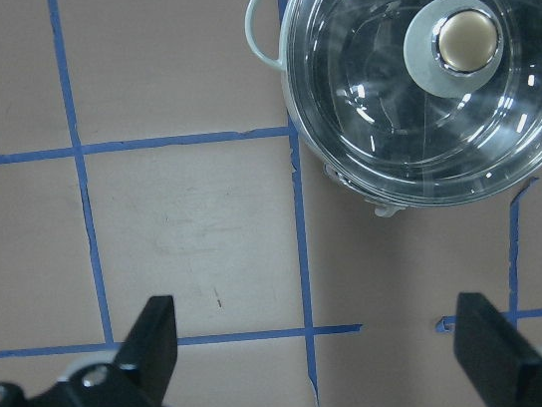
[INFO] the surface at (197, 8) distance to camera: 0.48 m
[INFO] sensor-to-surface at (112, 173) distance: 0.52 m
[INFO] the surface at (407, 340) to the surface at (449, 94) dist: 0.33 m
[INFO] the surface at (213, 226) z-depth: 0.53 m
